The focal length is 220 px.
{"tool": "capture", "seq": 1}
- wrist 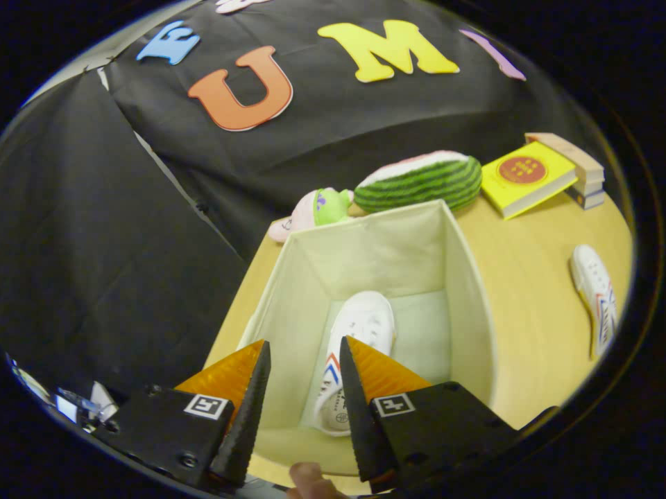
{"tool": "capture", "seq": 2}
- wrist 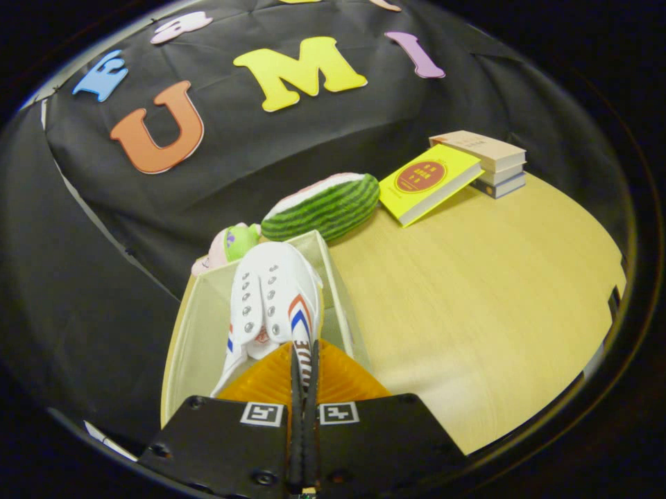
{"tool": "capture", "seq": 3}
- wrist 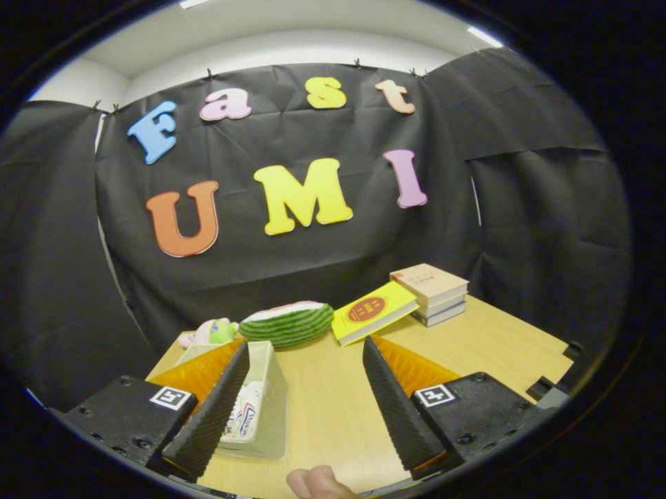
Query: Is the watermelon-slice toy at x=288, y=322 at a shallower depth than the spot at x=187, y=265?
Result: yes
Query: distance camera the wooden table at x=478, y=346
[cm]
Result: 45.7cm
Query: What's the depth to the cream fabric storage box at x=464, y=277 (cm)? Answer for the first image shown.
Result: 18.0cm
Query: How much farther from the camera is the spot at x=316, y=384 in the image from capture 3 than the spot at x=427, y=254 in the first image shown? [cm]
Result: 17.9cm
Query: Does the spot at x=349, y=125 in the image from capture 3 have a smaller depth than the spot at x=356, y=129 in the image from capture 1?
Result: no
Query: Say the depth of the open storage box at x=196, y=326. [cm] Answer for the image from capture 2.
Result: 24.0cm
